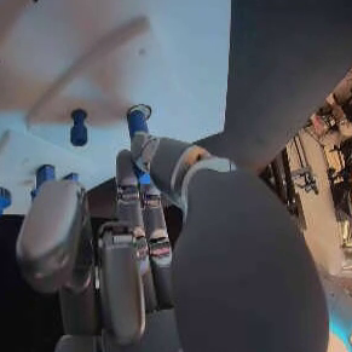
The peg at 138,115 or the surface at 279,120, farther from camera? the surface at 279,120
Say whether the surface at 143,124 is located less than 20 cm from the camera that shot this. yes
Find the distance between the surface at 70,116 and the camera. 11.3 cm
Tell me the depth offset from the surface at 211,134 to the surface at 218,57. -11.5 cm
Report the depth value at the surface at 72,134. 10.8 cm
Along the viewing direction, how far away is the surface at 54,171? 15.4 cm
